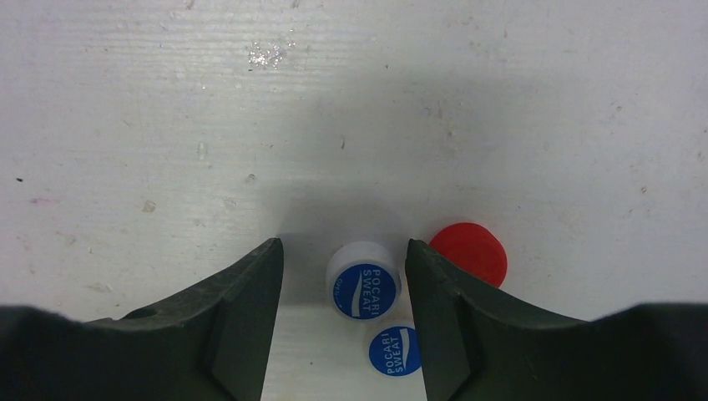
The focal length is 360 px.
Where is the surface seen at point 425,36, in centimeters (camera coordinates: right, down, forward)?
(2.7, -5.9, 13.1)

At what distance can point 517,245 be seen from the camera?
154 millimetres

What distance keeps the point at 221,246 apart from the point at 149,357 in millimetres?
102

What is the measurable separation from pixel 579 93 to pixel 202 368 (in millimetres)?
154

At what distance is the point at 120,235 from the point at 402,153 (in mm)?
119

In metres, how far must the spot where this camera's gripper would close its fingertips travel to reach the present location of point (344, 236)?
0.003

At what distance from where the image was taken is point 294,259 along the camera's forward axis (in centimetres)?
15.3

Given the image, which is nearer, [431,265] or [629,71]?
[431,265]

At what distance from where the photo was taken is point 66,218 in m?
0.144

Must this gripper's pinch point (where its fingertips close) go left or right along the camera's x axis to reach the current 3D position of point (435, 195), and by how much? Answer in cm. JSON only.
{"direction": "right", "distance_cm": 3.7}

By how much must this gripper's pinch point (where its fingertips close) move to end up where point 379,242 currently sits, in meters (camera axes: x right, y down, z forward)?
(0.015, 0.000, 0.002)

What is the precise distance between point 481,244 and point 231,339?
0.337 feet

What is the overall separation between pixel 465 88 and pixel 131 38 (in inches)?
4.83

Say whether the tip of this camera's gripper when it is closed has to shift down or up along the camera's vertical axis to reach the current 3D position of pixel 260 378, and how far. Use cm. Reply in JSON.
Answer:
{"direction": "down", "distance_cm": 3.8}

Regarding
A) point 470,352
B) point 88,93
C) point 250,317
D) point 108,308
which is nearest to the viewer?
point 470,352

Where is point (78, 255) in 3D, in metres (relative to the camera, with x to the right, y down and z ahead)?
(-0.113, 0.023, 0.149)

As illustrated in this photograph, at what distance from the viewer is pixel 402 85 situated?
135 mm

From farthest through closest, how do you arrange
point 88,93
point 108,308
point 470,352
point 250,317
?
point 108,308
point 88,93
point 250,317
point 470,352

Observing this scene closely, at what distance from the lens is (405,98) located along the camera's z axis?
136 mm

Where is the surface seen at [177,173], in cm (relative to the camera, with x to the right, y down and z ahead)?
(-6.8, -1.0, 14.1)

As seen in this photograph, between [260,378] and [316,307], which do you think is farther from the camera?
[316,307]

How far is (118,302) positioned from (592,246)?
207mm

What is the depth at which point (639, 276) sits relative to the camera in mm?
160

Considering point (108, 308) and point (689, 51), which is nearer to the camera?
point (689, 51)

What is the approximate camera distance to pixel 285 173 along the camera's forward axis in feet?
0.468

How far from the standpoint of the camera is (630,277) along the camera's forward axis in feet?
0.526

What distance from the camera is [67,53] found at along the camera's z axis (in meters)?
0.128
